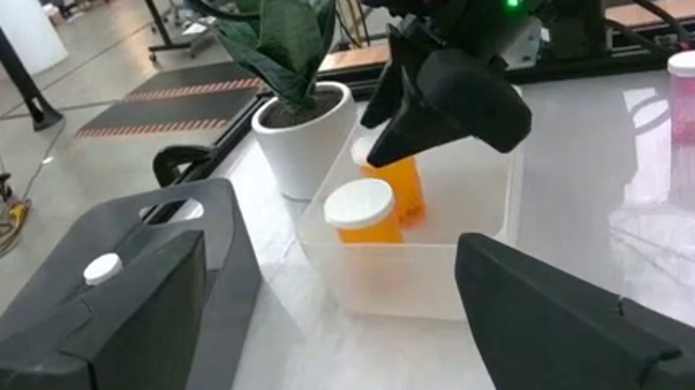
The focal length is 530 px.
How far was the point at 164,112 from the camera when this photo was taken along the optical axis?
3310mm

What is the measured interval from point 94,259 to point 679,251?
0.398 m

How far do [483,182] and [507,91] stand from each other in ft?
0.530

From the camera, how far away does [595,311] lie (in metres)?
0.076

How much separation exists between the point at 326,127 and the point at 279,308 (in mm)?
158

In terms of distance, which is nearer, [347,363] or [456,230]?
[347,363]

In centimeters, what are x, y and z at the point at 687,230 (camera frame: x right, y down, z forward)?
(20.4, 2.1, 34.2)

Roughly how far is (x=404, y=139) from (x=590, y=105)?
0.223 metres

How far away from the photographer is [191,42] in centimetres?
424.9

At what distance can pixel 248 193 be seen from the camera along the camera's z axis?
1.723 feet

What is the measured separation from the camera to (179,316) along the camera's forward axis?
85 millimetres

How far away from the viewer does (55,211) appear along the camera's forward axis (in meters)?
2.617

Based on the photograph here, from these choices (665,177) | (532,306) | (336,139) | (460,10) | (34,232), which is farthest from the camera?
(34,232)

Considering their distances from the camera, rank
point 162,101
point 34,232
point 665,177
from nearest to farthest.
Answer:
point 665,177, point 34,232, point 162,101

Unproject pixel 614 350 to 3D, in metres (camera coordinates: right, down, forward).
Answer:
(0.032, 0.019, 0.069)

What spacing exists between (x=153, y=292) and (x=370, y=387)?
25.7 centimetres

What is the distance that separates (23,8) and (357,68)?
16.285 ft

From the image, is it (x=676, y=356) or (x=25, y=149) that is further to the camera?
(x=25, y=149)

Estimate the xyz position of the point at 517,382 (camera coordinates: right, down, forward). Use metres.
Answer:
(0.027, 0.030, 0.090)

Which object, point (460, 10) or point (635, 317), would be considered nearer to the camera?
point (635, 317)

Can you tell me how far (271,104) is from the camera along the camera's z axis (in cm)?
49.3

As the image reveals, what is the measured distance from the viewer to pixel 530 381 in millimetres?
87

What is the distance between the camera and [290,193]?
487mm
